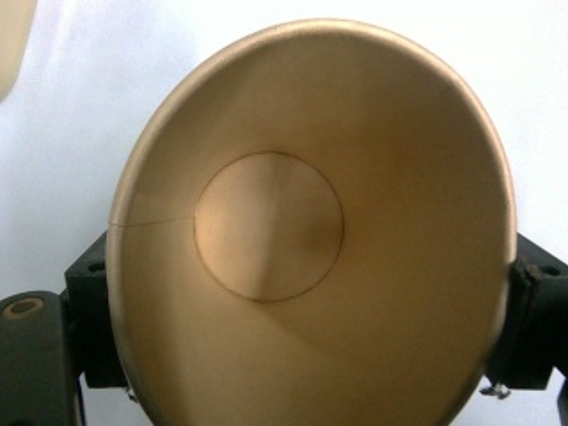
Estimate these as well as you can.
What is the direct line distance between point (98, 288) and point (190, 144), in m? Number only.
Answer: 0.031
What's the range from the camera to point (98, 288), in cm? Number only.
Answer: 6.9
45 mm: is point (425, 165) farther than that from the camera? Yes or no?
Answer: Yes.
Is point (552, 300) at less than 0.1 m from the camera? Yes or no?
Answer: Yes.
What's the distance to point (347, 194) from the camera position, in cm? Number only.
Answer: 11.6
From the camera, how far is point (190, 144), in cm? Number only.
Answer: 7.2
